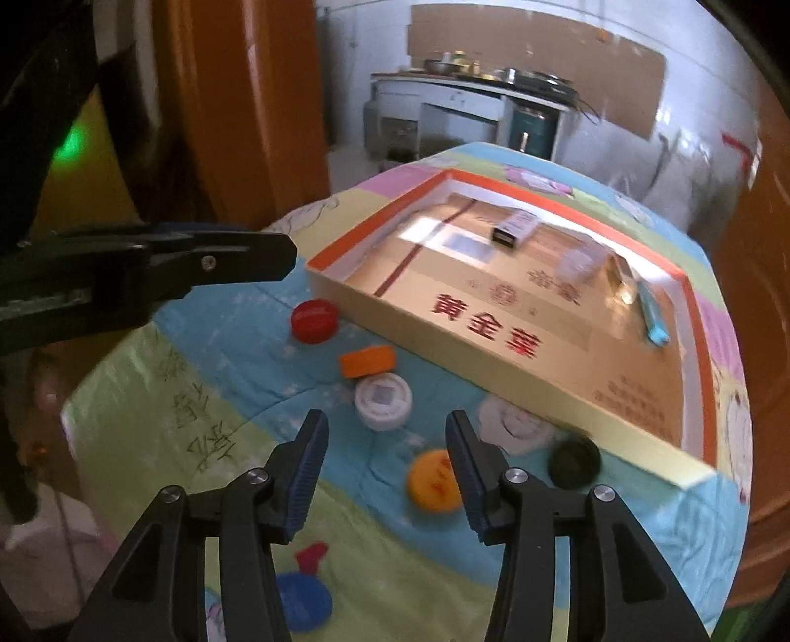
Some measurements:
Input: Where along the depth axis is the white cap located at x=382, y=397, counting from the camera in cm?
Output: 15.1 cm.
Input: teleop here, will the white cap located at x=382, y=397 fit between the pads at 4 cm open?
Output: Yes.
